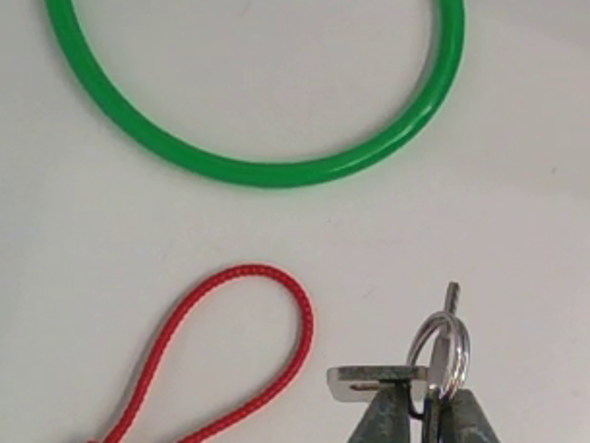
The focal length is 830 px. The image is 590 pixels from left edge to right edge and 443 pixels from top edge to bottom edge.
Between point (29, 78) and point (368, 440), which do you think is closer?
point (368, 440)

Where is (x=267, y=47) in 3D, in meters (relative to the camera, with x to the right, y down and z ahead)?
(-0.011, -0.084, 0.425)

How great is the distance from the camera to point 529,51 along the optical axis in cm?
42.0

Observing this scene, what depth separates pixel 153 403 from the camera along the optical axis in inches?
15.06

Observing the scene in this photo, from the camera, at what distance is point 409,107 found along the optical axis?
0.409 m

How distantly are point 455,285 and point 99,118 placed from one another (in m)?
0.185

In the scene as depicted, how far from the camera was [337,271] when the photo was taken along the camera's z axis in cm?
39.5

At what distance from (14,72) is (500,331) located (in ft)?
0.854

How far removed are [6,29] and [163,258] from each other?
0.441ft

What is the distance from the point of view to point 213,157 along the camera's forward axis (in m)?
0.406

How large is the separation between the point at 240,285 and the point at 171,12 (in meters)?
0.140

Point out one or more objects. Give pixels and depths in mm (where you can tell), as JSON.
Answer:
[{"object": "key", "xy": [443, 347]}, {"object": "red loop lock", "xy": [186, 389], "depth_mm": 383}]

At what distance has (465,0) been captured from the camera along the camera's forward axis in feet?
1.406

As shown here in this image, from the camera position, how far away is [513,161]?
40.6cm

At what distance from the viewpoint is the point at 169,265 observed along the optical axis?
399 mm

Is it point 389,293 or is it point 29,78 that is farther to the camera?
point 29,78

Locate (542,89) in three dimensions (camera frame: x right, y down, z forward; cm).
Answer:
(12.6, -6.7, 41.5)
